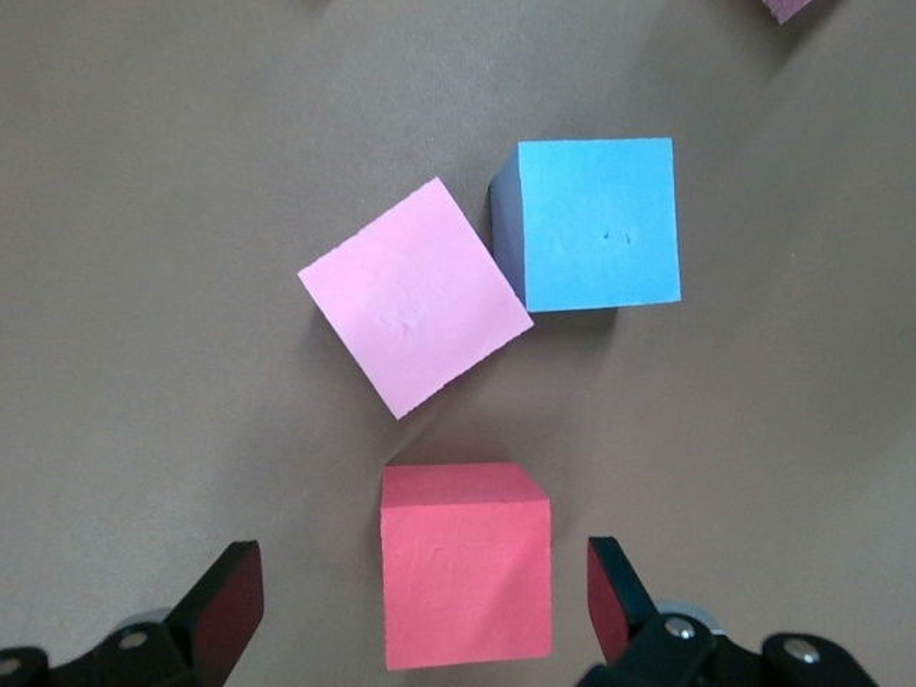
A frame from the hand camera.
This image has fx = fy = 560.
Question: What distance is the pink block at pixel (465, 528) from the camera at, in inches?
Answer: Estimated at 7.9 in.

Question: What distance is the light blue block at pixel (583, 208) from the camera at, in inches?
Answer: Estimated at 7.8 in.

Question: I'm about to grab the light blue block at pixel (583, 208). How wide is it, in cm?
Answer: Roughly 7.2 cm.

